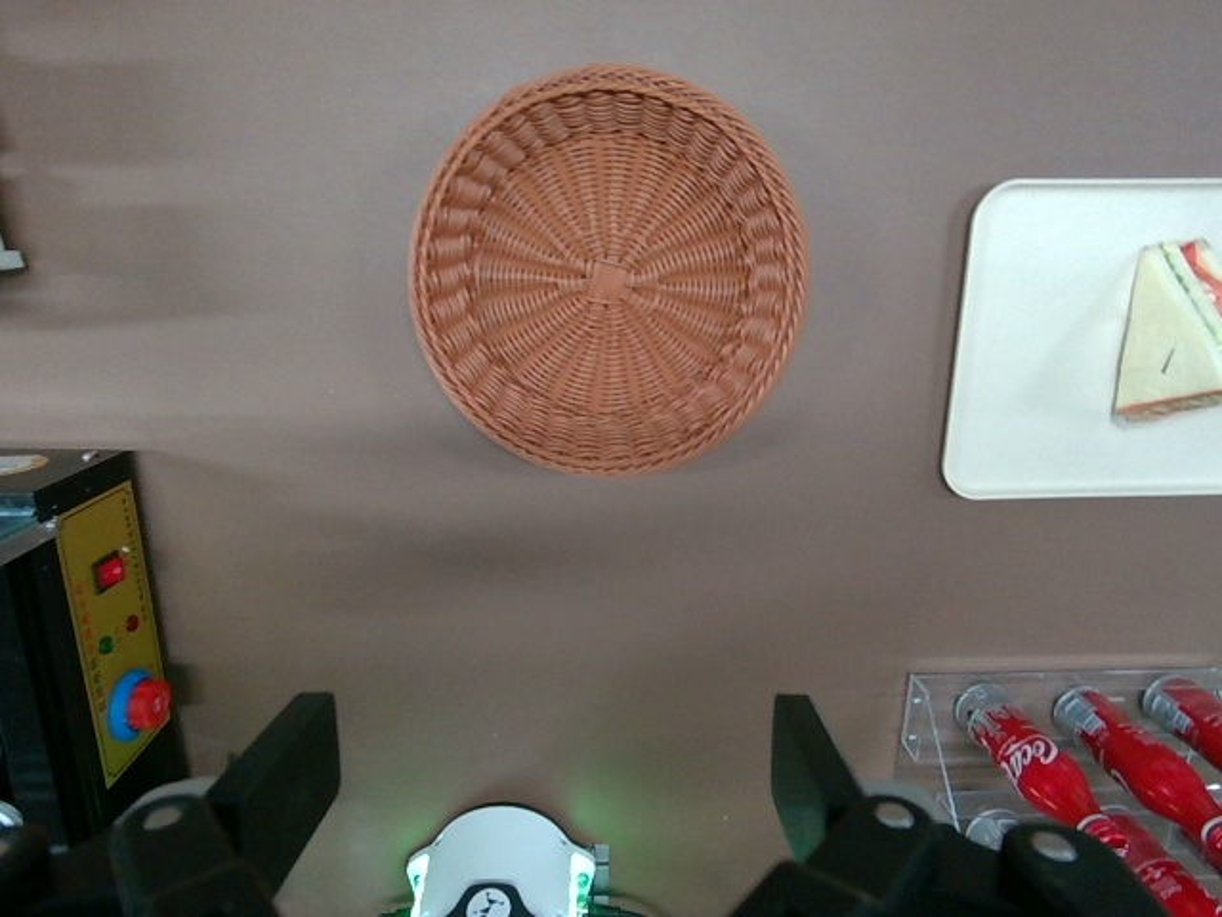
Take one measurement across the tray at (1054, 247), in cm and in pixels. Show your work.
True size ≈ 26.6 cm
Opposite edges: (1082, 182), (1082, 495)
Size in the image = 495 − 182 = 313 px
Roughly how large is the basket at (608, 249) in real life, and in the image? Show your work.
True size ≈ 29.5 cm
Opposite edges: (609, 65), (609, 474)
Size in the image = 474 − 65 = 409 px
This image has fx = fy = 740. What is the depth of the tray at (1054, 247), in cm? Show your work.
Distance = focal length × true size ÷ size in the image = 740 × 26.6 ÷ 313 = 62.9 cm
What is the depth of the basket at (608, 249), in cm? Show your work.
Distance = focal length × true size ÷ size in the image = 740 × 29.5 ÷ 409 = 53.4 cm
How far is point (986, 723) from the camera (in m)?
0.67
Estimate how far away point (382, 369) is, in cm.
60.9
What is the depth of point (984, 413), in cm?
63.6
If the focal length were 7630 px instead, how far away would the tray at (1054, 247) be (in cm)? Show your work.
Distance = focal length × true size ÷ size in the image = 7630 × 26.6 ÷ 313 = 648.4 cm
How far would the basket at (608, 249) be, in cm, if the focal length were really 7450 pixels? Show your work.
Distance = focal length × true size ÷ size in the image = 7450 × 29.5 ÷ 409 = 537.3 cm
